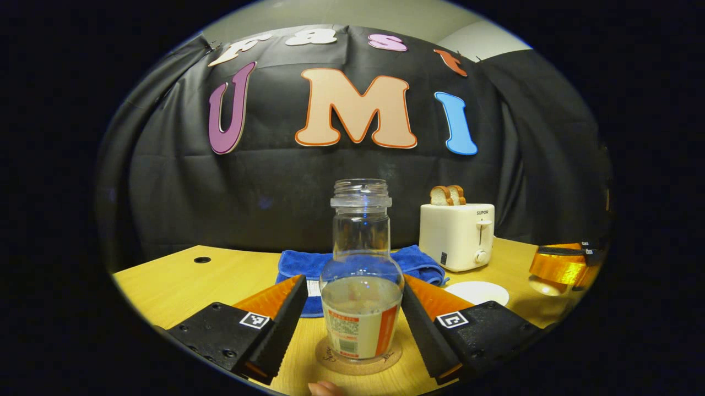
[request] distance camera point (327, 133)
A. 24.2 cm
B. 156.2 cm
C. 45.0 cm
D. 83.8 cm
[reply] C
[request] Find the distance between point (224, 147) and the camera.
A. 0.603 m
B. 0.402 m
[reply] B
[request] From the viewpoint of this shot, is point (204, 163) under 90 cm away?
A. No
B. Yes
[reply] B
